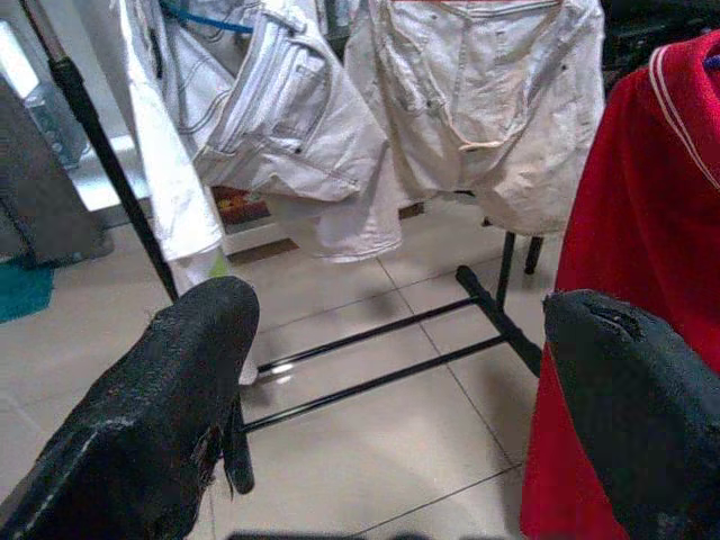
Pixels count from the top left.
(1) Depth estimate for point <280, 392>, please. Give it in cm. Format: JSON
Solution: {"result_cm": 98}
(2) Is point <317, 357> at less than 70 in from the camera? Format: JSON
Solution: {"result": true}
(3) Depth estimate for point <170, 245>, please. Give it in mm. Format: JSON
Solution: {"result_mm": 482}
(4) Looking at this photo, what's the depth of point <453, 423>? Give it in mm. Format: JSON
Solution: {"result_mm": 884}
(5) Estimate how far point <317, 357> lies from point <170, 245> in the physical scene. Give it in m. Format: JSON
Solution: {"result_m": 0.62}
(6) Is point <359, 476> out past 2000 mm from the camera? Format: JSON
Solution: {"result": false}
